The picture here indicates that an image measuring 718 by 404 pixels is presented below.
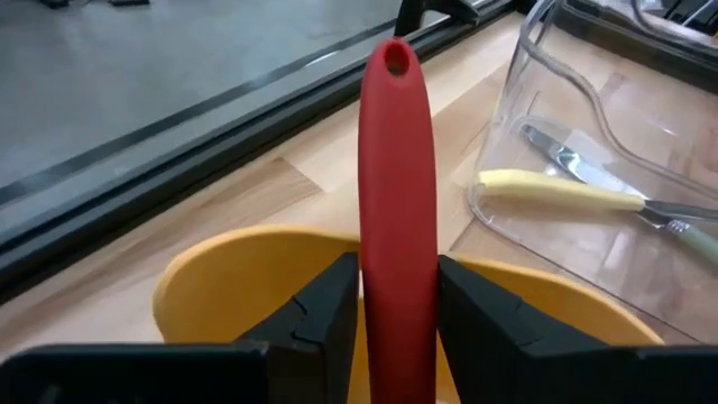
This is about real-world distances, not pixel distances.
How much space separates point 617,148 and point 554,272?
149mm

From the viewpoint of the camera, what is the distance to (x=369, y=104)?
92 mm

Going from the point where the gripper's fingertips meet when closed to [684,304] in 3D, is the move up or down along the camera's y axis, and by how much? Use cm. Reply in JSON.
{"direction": "down", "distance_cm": 3.7}

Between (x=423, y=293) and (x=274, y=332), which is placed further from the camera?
(x=423, y=293)

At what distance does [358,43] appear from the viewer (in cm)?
216.8

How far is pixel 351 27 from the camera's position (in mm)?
2275

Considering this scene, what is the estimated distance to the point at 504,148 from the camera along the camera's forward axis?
27.1 cm

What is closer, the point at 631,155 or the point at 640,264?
the point at 640,264

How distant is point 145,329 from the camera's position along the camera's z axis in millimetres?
162

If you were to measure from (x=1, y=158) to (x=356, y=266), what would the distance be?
1889mm

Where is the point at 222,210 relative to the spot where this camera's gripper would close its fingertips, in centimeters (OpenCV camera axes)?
(-9.1, -1.6, 10.0)

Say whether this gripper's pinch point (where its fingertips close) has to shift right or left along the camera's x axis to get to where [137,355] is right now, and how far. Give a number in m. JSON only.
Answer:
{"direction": "left", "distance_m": 0.032}

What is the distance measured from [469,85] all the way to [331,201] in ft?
0.605

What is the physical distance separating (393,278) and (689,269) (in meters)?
0.235

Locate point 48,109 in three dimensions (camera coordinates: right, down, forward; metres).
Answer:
(-1.369, -0.419, 1.571)

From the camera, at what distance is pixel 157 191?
0.195 metres

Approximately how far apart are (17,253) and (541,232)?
0.273 meters

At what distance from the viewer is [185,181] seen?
0.205 m

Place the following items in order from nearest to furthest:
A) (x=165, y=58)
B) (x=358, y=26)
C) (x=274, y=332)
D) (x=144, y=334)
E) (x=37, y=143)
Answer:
(x=274, y=332) < (x=144, y=334) < (x=37, y=143) < (x=165, y=58) < (x=358, y=26)

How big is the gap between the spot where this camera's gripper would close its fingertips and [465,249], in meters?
0.114

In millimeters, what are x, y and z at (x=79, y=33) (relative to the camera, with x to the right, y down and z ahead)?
(-1545, -940, 1962)

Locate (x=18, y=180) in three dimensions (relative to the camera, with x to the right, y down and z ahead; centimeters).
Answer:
(-126.3, -9.3, 132.2)

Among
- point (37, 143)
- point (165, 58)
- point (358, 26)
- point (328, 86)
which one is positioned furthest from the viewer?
point (358, 26)

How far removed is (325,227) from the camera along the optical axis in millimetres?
211

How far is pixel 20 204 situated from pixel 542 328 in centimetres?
171.3

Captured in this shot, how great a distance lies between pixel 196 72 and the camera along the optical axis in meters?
1.843
